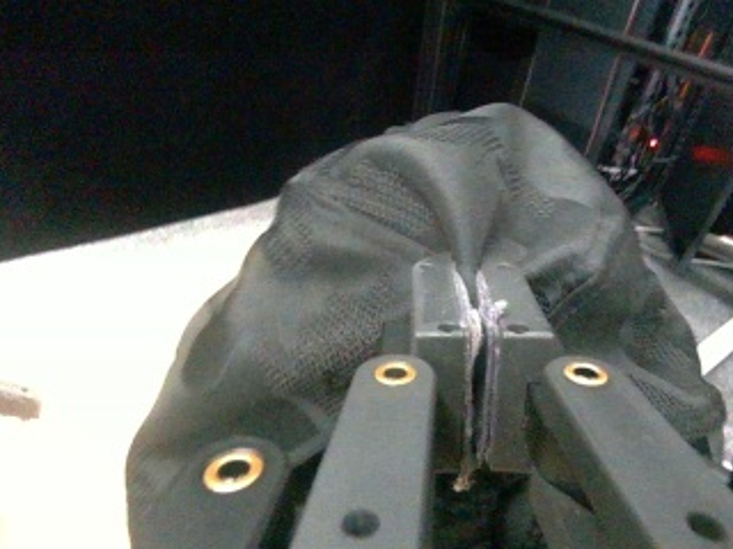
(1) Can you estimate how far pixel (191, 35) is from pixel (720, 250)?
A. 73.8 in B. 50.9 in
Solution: A
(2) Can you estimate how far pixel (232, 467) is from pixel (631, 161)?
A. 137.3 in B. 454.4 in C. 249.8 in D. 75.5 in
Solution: D
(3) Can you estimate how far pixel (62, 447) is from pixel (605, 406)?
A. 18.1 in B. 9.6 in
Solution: A
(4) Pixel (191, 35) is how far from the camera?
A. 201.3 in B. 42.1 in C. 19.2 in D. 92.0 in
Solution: B
